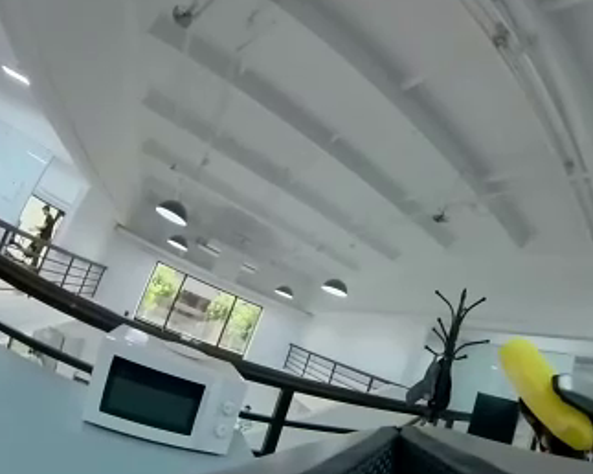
lens-to-pixel <325, 96> distance:
3.26 meters.
corn cob position in the image:
<544, 392>
